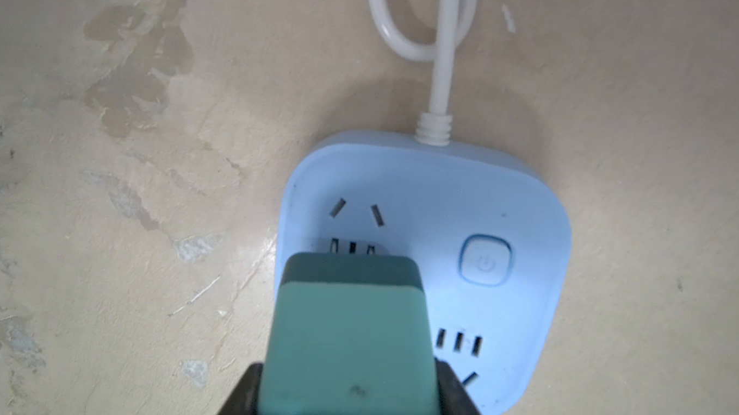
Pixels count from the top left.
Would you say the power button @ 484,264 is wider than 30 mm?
No

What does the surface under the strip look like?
Worn, with scratches and patchy stains

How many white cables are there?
There is one white cable.

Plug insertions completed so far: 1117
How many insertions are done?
1117 plug insertions have been completed.

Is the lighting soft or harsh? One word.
Soft

